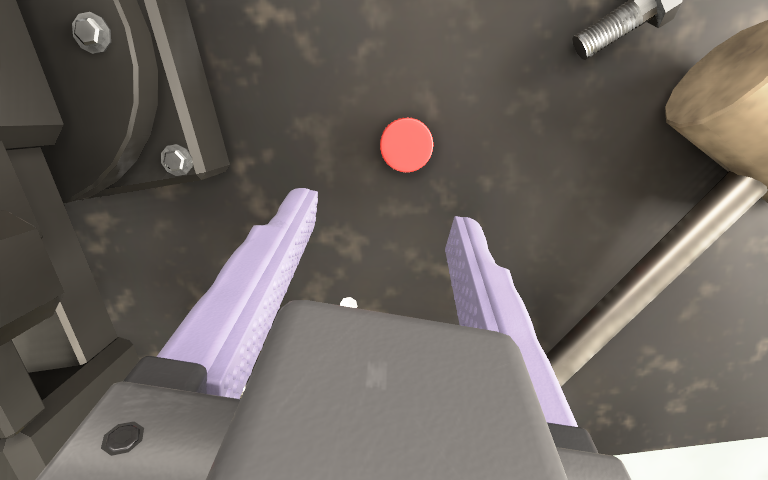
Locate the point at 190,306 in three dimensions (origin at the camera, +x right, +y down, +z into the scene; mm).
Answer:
(-144, 49, 295)

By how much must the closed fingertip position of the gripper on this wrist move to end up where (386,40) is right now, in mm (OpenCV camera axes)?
(2, -113, 72)

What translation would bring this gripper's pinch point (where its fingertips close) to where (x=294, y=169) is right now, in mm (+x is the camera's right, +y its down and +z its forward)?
(-59, -39, 96)

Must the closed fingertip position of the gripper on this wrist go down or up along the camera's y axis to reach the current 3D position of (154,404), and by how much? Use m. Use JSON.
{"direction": "down", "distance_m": 0.032}

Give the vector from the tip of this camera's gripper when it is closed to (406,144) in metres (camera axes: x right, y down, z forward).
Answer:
(0.014, -0.051, 0.075)

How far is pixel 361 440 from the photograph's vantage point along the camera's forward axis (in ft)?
0.114

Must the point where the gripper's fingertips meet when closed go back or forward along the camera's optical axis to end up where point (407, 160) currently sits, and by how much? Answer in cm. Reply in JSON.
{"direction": "forward", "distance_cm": 7.8}

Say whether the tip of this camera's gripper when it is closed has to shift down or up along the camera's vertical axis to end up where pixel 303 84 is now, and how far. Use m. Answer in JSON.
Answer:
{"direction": "up", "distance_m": 0.089}

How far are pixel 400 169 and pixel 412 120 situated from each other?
0.099 feet

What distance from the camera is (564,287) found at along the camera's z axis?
0.948 ft

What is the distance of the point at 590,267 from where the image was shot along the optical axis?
28.4cm

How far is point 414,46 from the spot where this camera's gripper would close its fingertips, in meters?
0.134

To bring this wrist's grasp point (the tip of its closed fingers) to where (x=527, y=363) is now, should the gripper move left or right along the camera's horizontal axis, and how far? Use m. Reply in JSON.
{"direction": "right", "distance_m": 0.034}

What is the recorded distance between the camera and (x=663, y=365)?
0.308m

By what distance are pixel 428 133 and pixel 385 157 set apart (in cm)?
3.0

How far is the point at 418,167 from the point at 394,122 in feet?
0.102

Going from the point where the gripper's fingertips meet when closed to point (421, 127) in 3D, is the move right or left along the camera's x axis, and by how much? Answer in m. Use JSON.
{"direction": "right", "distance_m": 0.023}

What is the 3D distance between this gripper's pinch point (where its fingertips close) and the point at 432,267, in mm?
125

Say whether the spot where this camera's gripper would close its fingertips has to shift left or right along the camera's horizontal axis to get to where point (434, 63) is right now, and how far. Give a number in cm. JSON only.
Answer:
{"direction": "right", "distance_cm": 3.1}

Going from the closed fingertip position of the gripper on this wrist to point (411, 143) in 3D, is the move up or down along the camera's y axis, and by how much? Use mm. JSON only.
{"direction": "up", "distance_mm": 51}
